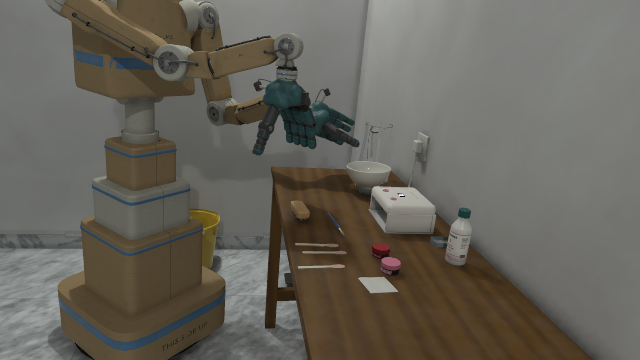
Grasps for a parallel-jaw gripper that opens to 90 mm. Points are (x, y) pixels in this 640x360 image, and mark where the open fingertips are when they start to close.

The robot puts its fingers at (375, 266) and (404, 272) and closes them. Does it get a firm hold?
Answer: Yes

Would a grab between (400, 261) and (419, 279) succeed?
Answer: No

